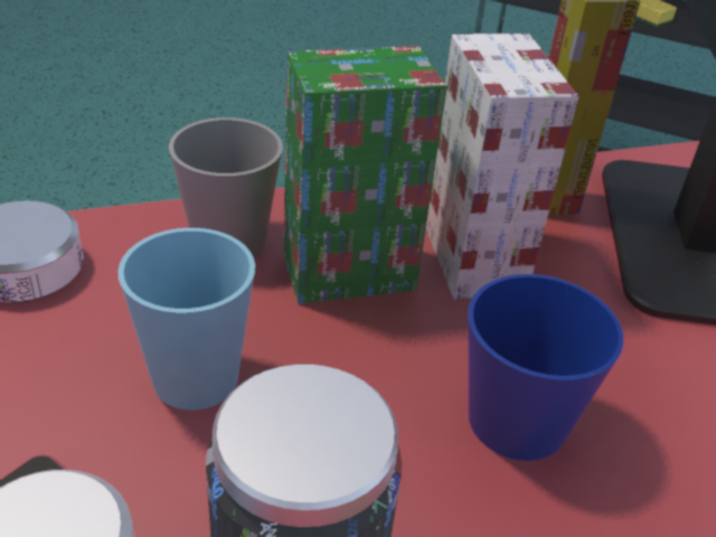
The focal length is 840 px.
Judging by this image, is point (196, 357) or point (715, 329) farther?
point (715, 329)

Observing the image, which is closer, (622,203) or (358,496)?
(358,496)

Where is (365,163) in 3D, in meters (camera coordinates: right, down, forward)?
(0.005, -0.069, 0.552)

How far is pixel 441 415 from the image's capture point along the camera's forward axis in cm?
54.1

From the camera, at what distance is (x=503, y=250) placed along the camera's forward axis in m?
0.61

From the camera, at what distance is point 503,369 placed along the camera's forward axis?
463mm

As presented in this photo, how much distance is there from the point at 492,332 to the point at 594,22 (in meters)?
0.26

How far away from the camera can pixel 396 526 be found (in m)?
0.47

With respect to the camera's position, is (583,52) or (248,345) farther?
(583,52)

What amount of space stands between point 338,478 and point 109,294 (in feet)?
1.10

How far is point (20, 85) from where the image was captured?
2.65 meters

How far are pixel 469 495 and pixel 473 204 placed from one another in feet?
0.65

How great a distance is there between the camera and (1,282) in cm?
57.8

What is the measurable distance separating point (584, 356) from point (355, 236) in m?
0.18

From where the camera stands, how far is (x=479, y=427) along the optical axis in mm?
520

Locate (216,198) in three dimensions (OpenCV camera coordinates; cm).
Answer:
(-10.1, -5.0, 59.7)

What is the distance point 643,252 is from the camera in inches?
26.78

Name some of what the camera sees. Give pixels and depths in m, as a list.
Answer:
- box (358, 169): 0.553 m
- cup (537, 342): 0.543 m
